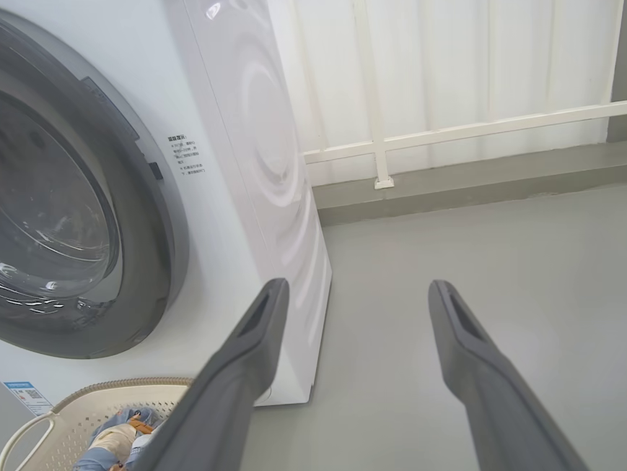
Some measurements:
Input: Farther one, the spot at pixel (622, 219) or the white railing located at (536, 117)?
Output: white railing located at (536, 117)
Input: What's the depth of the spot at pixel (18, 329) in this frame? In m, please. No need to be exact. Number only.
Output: 0.57
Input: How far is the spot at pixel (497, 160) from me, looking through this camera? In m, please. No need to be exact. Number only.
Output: 1.38
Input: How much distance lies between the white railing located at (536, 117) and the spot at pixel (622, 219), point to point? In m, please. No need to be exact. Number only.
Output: 0.46
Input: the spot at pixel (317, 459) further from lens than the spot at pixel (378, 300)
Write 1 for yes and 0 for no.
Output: 0
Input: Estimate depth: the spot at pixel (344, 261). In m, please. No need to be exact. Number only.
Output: 1.09
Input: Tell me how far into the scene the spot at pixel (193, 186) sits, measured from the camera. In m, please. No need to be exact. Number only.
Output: 0.45
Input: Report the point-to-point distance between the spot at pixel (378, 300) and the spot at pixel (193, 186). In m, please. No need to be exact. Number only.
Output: 0.57
